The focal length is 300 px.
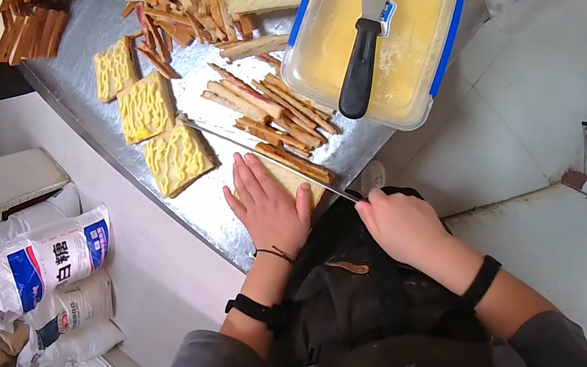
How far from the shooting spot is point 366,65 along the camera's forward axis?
30.8 centimetres

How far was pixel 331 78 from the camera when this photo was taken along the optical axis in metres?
0.327

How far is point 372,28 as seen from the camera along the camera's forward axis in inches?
11.77

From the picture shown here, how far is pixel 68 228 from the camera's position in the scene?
1.224 metres

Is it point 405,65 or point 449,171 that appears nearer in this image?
point 405,65

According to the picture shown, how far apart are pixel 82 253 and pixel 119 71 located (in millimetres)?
1301

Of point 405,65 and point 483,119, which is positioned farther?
point 483,119

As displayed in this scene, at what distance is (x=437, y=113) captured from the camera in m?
1.082

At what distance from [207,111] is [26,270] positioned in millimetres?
1259

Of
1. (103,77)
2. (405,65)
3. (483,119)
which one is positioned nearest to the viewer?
(405,65)

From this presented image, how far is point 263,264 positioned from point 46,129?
2062 mm

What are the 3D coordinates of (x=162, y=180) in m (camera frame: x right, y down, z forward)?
(-0.217, -0.009, 0.470)

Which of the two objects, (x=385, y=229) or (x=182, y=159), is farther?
(x=182, y=159)

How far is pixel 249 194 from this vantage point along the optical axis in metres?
0.422

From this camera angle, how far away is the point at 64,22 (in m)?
0.467

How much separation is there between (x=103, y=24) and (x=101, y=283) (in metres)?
1.652

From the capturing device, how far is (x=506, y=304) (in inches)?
9.77

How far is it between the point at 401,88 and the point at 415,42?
60 mm

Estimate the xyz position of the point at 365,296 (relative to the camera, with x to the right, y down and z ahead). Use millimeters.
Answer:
(87, 132, 335)

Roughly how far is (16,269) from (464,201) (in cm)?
200.4

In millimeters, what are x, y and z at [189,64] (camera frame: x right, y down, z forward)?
(-167, -200, 450)

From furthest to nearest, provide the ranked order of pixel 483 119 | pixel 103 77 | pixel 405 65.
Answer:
pixel 483 119 > pixel 103 77 > pixel 405 65

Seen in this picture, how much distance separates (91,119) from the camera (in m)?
0.500
